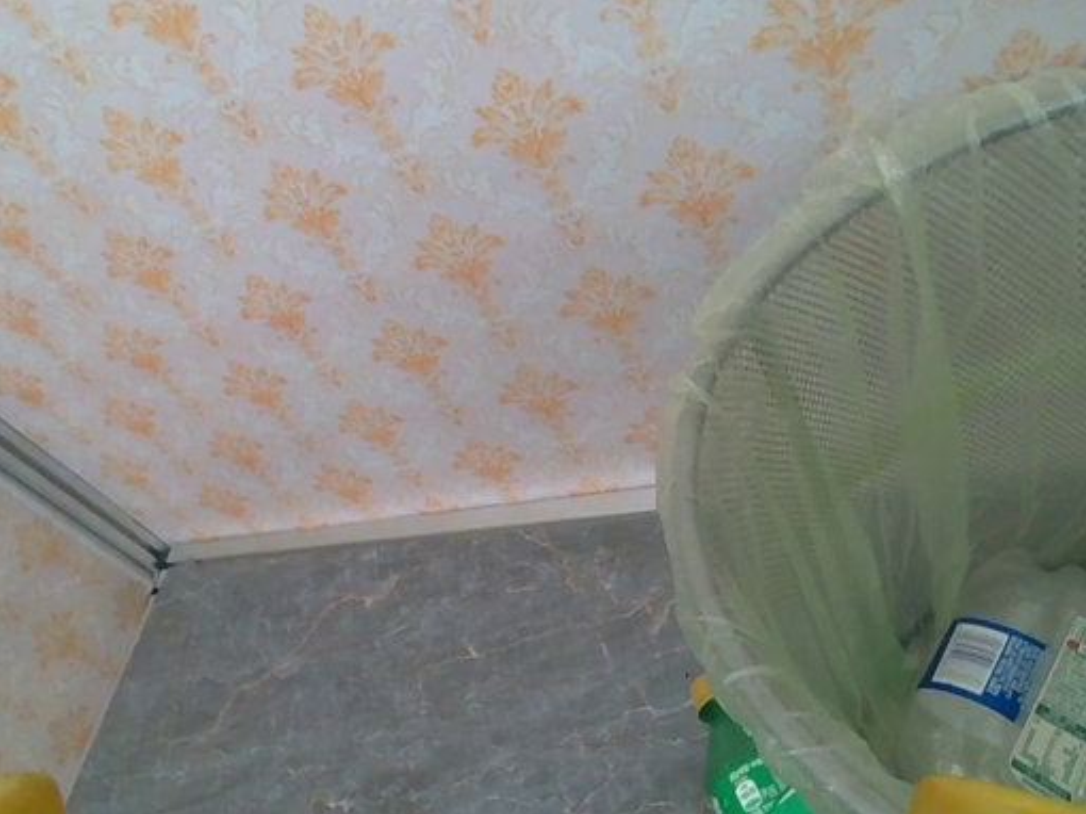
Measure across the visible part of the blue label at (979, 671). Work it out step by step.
Actual span ≈ 4.1 cm
Endpoints: (969, 700), (998, 622)
Apparent span = √((998 − 969)² + (700 − 622)²) = 83 px
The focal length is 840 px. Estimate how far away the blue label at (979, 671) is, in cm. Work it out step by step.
Distance = focal length × actual span / apparent span = 840 × 4.1 / 83 = 41.5 cm
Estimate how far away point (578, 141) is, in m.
0.421
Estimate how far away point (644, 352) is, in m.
0.531
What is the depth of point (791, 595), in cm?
32.3
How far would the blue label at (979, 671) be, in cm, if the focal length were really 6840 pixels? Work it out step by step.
Distance = focal length × actual span / apparent span = 6840 × 4.1 / 83 = 337.9 cm
